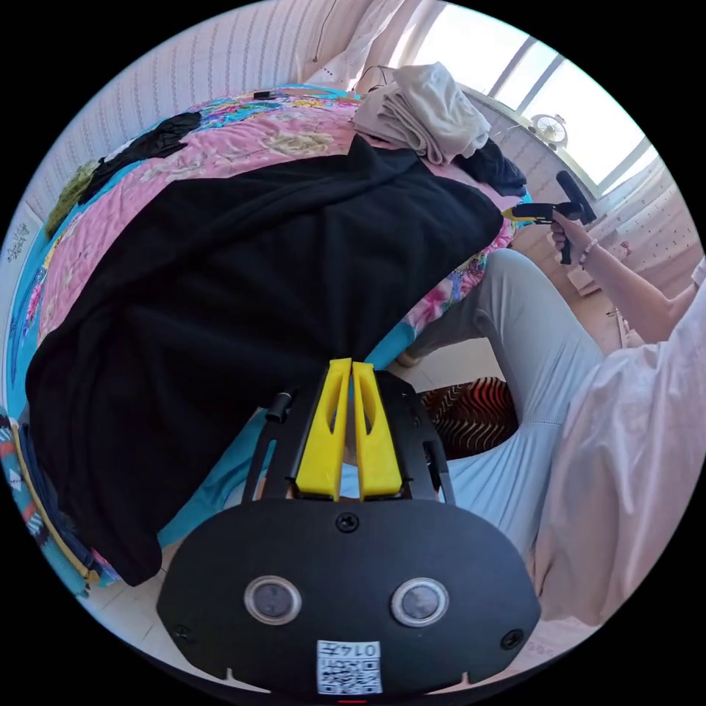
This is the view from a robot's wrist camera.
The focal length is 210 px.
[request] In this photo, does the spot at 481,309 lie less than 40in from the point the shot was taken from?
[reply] Yes
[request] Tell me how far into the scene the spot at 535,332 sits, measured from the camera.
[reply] ~11.8in
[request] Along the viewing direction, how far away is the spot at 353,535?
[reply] ~1.7in
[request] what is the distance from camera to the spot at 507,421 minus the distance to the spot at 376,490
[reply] ~10.4in
